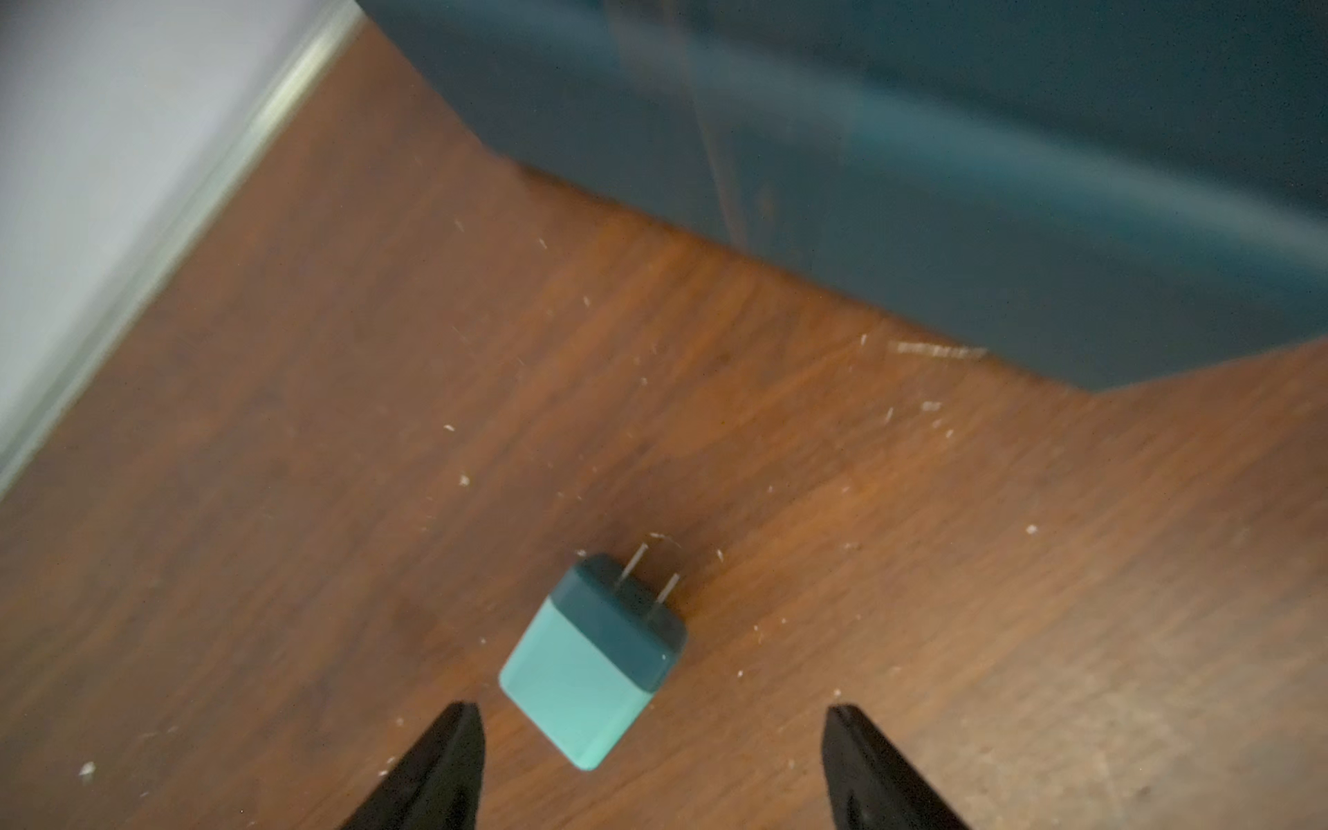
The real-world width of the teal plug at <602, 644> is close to 4.0 cm.
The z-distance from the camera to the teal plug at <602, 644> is 13.2 cm.
